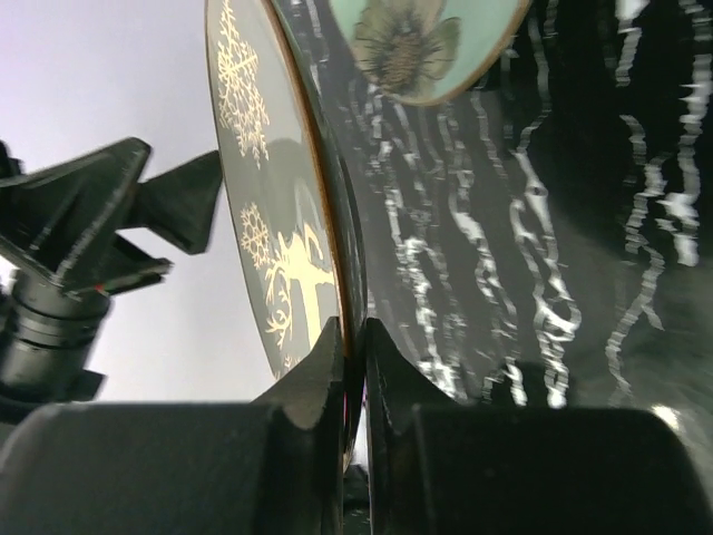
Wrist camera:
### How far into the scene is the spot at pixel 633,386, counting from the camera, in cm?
Approximately 19.7cm.

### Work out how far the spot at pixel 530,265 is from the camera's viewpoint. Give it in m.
Approximately 0.233m.

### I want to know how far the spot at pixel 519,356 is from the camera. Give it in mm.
Approximately 268mm.

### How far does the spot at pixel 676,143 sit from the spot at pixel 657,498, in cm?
Approximately 15.8cm.

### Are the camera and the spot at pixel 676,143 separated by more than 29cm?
No.

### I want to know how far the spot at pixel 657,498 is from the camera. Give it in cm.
Approximately 3.0cm.

